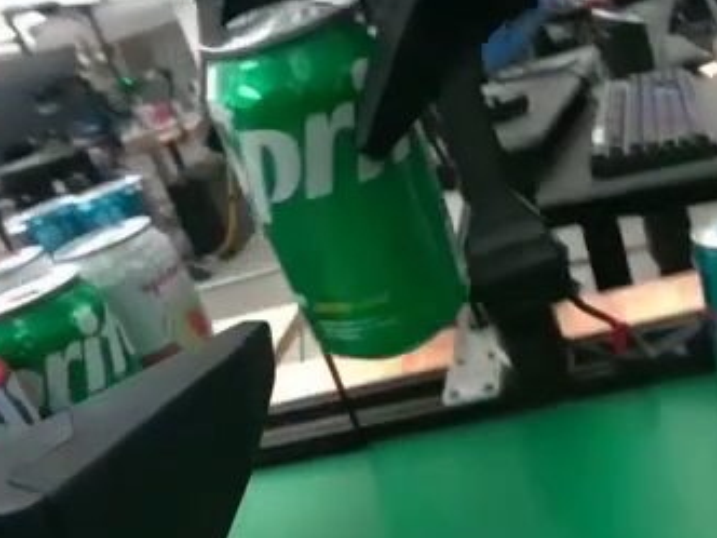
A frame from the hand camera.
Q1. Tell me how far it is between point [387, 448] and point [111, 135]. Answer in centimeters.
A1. About 365.7 cm, straight-line.

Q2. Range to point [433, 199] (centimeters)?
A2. 24.4 cm or so.

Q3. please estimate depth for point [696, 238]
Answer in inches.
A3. Maybe 17.7 in.

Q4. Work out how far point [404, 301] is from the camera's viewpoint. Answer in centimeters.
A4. Roughly 24.8 cm from the viewpoint.

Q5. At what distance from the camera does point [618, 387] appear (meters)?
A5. 0.555 m or so.

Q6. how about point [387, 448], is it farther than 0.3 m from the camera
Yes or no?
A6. Yes.

